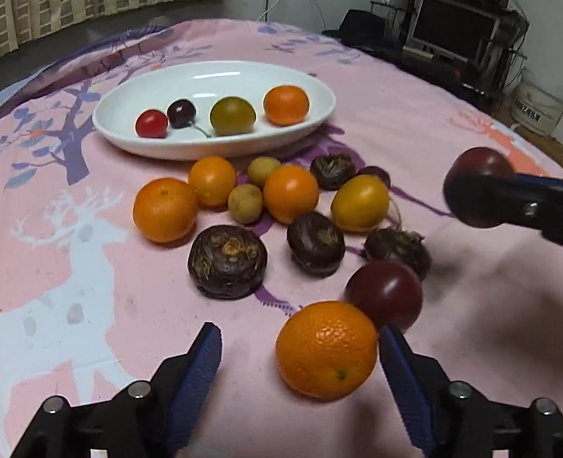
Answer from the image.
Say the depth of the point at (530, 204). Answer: 8.4 cm.
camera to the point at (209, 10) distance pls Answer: 96.8 cm.
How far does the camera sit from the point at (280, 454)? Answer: 10.9 cm.
